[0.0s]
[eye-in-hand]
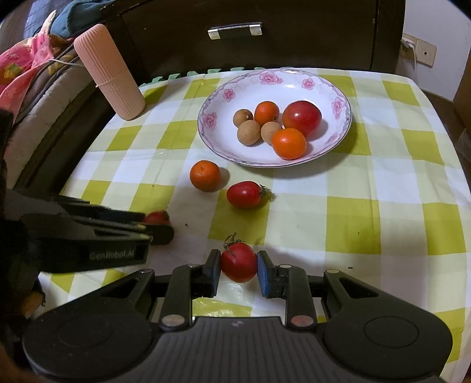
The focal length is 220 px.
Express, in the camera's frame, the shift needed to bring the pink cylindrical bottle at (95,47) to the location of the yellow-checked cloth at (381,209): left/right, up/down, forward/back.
right: 34.8 cm, down: 23.2 cm, back: 1.9 cm

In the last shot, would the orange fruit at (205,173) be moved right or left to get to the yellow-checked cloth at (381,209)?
right

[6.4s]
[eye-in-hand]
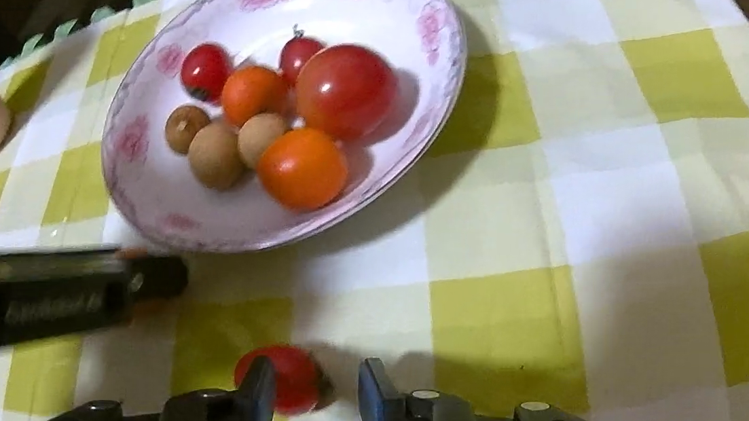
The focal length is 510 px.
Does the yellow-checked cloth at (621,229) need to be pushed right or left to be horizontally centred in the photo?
left

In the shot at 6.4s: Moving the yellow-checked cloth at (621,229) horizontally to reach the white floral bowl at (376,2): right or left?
left

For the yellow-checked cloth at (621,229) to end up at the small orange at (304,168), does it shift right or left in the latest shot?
left

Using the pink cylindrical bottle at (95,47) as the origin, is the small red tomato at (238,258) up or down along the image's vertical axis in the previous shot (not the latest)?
down

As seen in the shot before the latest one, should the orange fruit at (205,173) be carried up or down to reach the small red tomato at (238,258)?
down

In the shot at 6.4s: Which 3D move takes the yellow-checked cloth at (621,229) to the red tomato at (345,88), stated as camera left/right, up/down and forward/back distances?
left: 10.8 cm, up: 5.5 cm, forward: 1.8 cm

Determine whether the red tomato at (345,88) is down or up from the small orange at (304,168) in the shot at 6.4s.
up

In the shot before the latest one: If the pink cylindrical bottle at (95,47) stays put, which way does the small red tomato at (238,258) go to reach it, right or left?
left

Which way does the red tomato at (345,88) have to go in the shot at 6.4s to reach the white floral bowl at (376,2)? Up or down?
up

